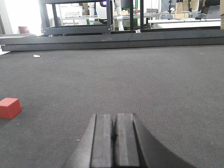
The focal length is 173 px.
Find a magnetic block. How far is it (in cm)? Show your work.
Pixel: (10, 107)
Opposite edges: (10, 98), (10, 119)
Span in the image = 119 − 98 = 21 px
Actual span ≈ 4.9 cm
Depth = focal length × actual span / span in the image = 173 × 4.9 / 21 = 40.4 cm
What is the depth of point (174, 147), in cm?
28.6
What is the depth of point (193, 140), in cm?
29.8
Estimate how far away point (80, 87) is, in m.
0.522
